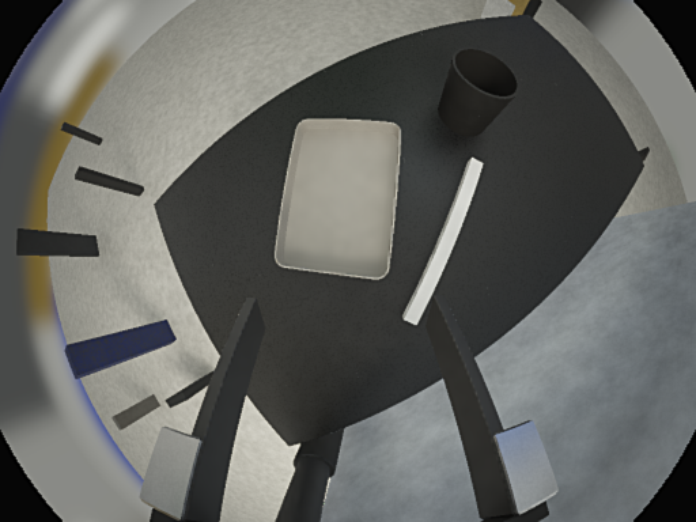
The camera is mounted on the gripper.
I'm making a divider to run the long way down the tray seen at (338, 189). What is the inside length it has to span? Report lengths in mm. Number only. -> 243
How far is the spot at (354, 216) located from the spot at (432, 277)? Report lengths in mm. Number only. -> 152
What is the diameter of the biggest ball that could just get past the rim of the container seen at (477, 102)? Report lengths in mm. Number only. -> 100
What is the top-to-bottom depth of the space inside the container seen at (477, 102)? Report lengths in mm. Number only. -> 122
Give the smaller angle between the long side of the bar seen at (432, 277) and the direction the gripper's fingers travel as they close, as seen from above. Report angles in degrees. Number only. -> 64
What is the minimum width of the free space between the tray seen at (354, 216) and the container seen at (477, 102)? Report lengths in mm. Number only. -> 92
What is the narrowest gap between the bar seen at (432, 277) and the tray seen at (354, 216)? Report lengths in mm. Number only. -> 54
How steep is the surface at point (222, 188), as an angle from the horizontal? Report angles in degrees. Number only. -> 0
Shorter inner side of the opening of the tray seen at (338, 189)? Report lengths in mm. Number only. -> 166
